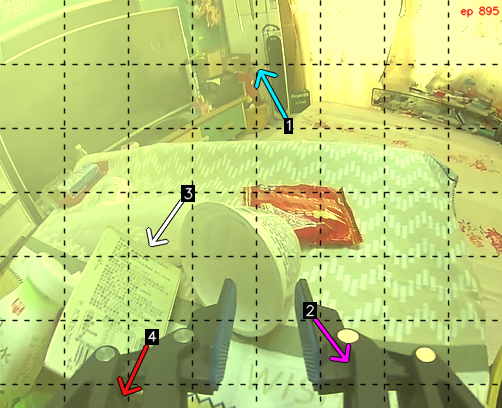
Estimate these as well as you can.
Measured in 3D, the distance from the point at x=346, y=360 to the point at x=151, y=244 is 17.5 cm.
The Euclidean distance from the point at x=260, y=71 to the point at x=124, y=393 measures 256.8 cm.
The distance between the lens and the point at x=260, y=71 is 225.4 cm.
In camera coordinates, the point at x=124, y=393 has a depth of 5.8 cm.
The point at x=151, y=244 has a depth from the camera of 20.0 cm.
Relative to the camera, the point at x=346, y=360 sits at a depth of 6.5 cm.
